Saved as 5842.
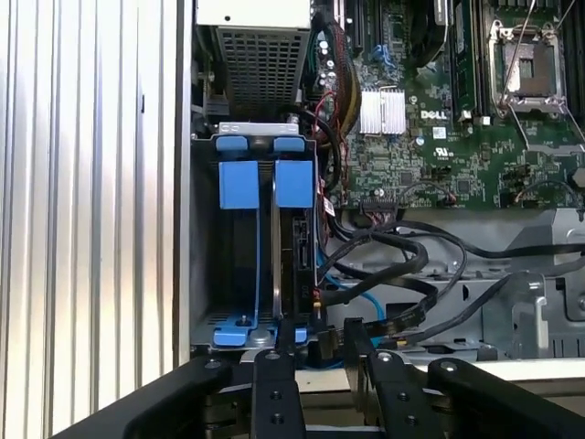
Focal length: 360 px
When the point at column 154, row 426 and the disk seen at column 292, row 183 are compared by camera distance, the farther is the disk seen at column 292, row 183.
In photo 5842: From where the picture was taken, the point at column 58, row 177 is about 333 mm away.
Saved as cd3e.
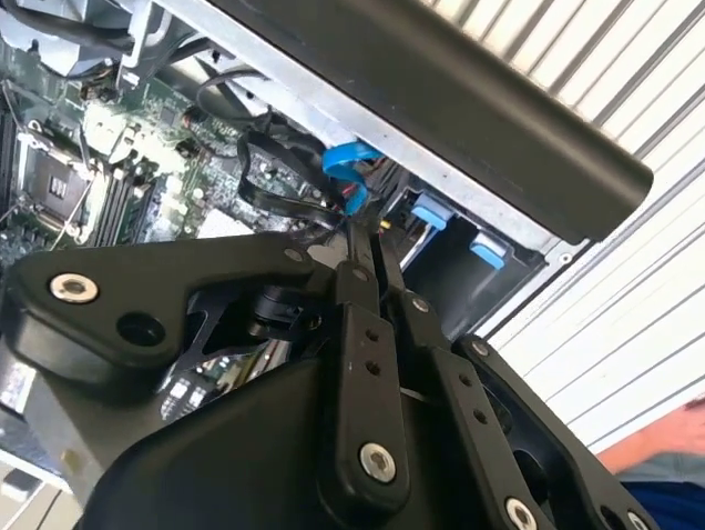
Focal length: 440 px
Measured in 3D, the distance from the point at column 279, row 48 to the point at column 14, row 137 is 342 mm.
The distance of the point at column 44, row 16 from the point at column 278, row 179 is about 175 mm.
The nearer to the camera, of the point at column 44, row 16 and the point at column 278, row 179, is the point at column 44, row 16.
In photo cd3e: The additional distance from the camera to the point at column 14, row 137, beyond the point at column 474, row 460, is 299 mm.
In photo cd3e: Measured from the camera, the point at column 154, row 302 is 78 mm away.
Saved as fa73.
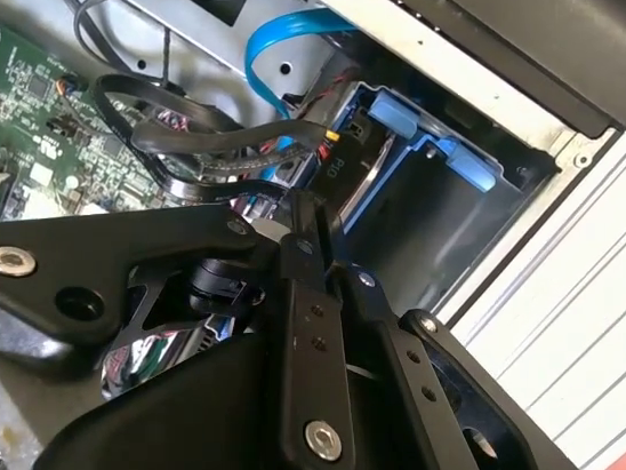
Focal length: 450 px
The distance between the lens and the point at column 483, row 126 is 152 mm.
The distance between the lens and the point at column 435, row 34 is 132 mm.
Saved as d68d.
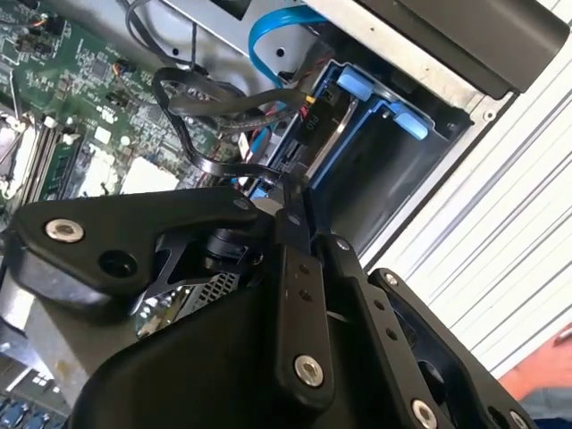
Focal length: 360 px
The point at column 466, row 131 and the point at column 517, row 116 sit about 191 mm from each other.
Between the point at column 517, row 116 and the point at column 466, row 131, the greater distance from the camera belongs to the point at column 517, row 116.
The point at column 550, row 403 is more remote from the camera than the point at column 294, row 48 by 420 mm.
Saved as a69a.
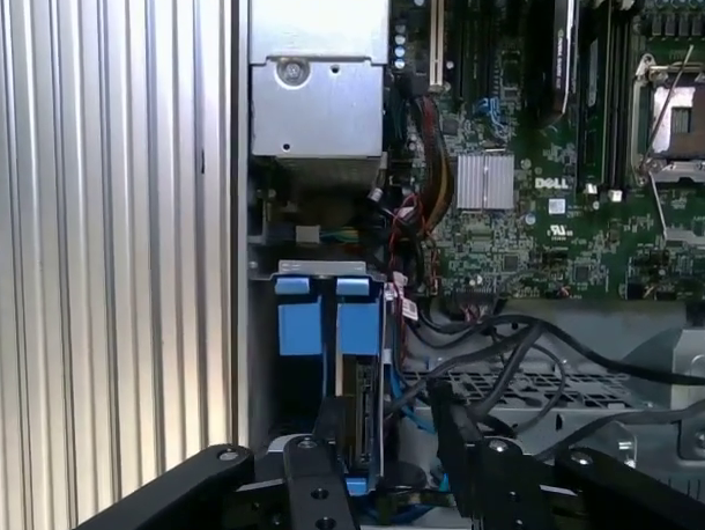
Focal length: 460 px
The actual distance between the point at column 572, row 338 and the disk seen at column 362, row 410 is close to 216 mm.
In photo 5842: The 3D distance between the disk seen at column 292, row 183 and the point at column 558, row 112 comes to 320 mm.
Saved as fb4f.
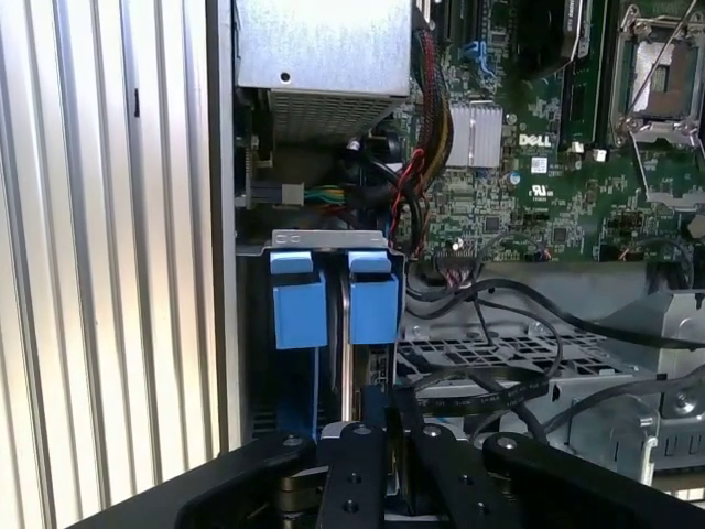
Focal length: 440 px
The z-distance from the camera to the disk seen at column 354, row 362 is 187 mm.
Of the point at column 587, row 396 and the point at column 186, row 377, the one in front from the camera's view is the point at column 587, row 396.
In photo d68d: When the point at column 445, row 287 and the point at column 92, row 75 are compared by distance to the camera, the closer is the point at column 92, row 75.
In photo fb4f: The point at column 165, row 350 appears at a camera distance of 316 mm.
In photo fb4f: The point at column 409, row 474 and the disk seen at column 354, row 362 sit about 86 mm from each other.
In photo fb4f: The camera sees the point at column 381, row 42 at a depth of 156 mm.
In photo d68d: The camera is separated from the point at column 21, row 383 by 320 mm.
